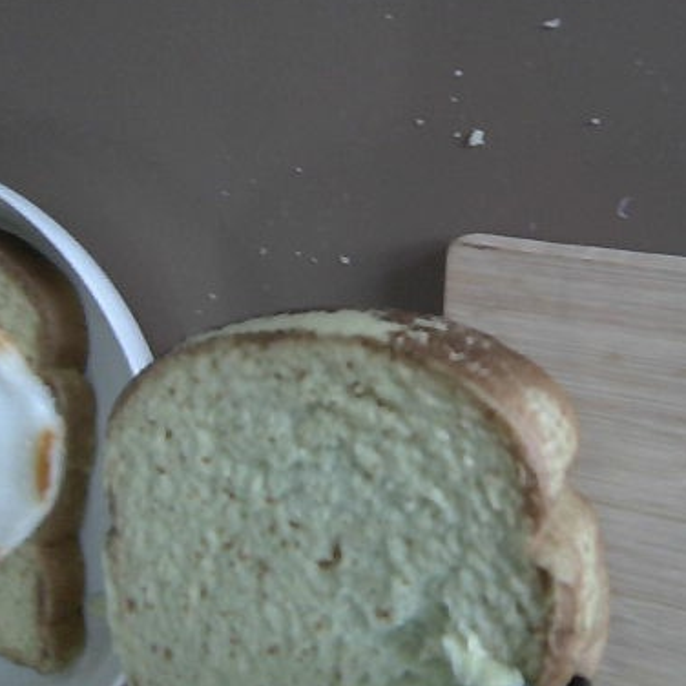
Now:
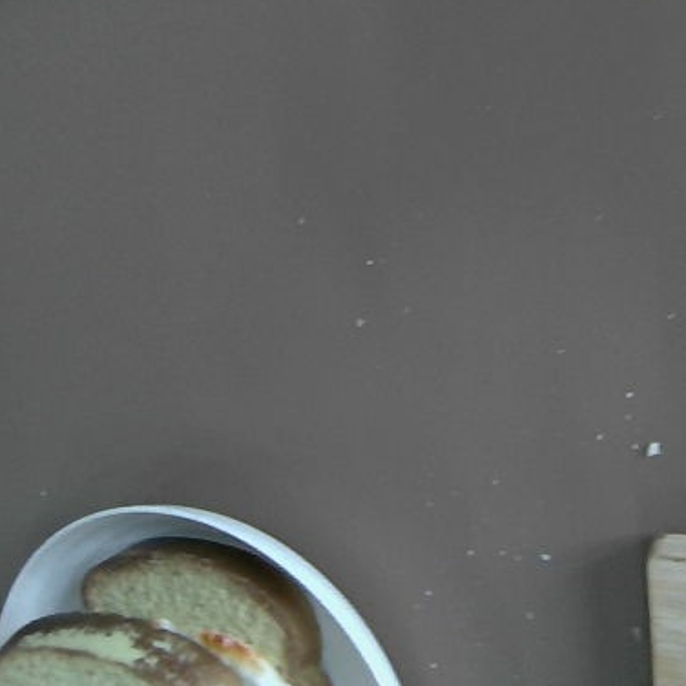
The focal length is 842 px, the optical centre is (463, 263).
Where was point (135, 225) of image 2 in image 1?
out of view
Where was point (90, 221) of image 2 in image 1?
out of view
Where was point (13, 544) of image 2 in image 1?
out of view
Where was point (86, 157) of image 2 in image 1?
out of view
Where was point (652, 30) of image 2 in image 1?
out of view
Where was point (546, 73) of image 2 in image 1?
out of view
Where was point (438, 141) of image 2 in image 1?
out of view
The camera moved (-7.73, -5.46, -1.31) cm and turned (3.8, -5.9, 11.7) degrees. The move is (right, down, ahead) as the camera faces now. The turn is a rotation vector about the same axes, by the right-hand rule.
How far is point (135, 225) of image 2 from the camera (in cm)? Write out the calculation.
Same point in image 1: out of view, so can't triangulate
Estimated depth: about 34.0 cm
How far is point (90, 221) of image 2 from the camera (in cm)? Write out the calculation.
Same point in image 1: out of view, so can't triangulate
Estimated depth: about 35.0 cm
